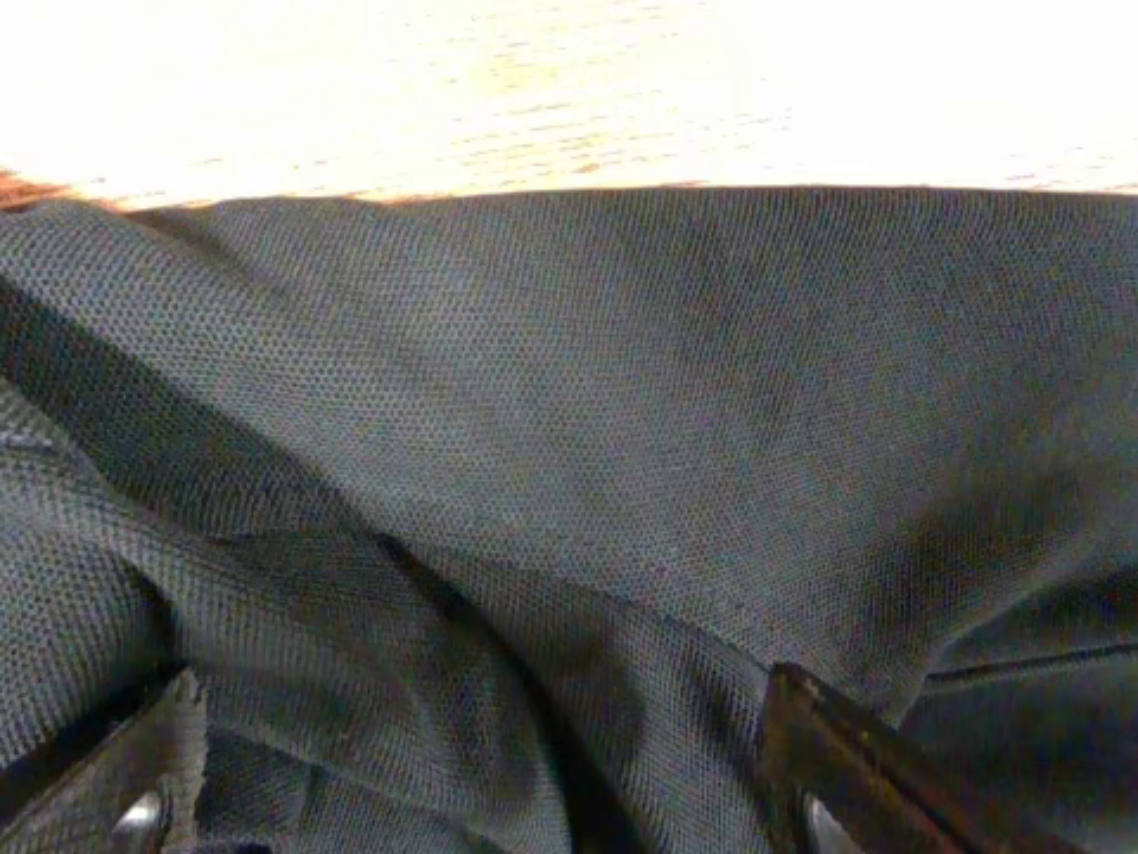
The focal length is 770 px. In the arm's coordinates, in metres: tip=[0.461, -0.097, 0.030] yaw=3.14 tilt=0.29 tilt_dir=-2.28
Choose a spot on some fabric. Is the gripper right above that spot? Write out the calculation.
Fabric: at (480, 466)
Going straight down, the gripper lands at: (448, 592)
Gap right in the image ≈ 0.005 m
Gap up in the image ≈ 0.021 m
Image right, in the arm's axes = (cos(yaw), sin(yaw)) = (cos(3.14), sin(3.14)) = (-1.000, 0.002)
Image up, in the arm's axes = (-sin(yaw), cos(yaw)) = (-0.002, -1.000)
Move = gap right * image right + gap up * image up = 0.005 * (-1.000, 0.002) + 0.021 * (-0.002, -1.000) = (-0.005, -0.021) m
Target = tip + move = (0.461, -0.097) + (-0.005, -0.021) = (0.456, -0.118) m
Distance to move = sqrt((-0.005)^2 + (-0.021)^2) = 0.022 m
Lined up (within 0.02 m)? 0.022 >= 0.02, so no
